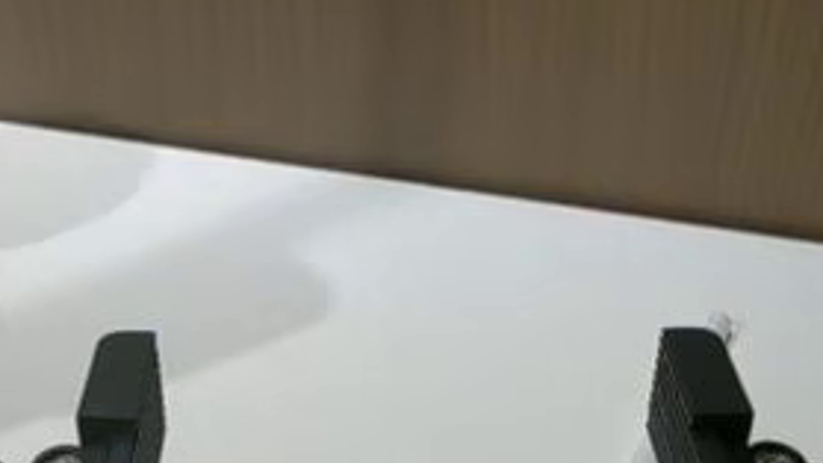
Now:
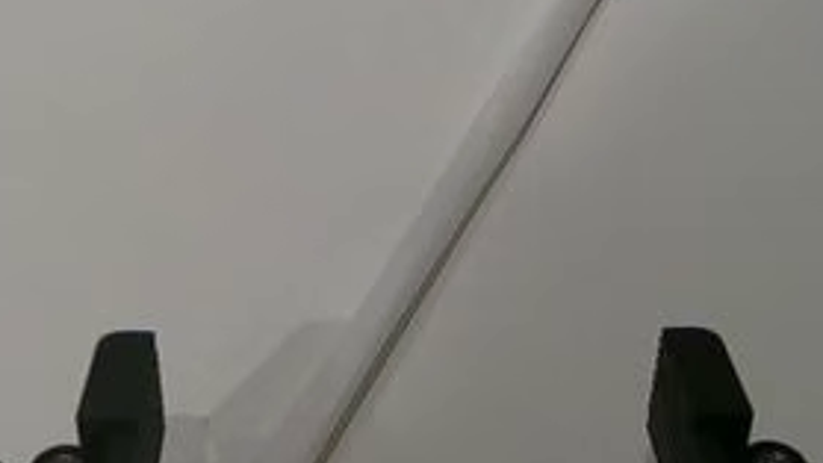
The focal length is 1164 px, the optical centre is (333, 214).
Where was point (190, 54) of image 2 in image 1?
[403, 456]
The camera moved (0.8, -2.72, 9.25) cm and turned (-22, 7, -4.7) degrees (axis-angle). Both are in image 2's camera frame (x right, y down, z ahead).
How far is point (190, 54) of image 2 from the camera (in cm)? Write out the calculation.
Match in image 1: (403, 456)
Lens distortion: small
With the camera's turn undone = (403, 456) rotated by (22, -7, 4.7) degrees = (258, 2)
Disparity in x = 258 - 190 = 68 px
Pixels from centre = 258 - 333 = -75 px
Depth = (focal length * move right - pixels from centre * move ahead) / disparity = (1164 * 0.8 - (-75) * 9.25) / 68 = (931.2 - (-693.75)) / 68 = 1624.95 / 68 = 23.9 cm
